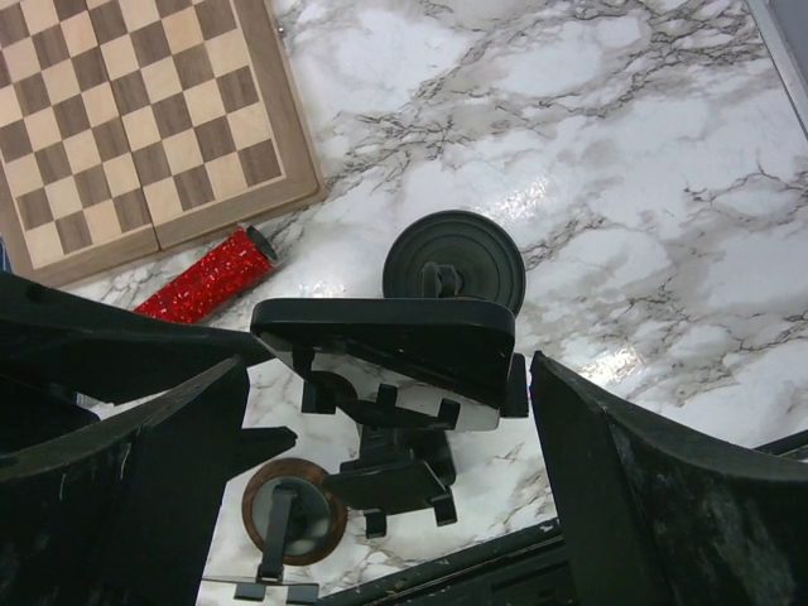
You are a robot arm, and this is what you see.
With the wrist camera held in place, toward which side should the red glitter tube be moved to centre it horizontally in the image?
Right
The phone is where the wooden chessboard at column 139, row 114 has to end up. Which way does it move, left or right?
Right
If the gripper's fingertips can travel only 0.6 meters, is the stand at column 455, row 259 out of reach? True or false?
False
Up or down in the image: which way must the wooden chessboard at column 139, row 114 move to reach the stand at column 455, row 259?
Down
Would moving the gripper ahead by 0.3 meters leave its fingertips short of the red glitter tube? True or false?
False
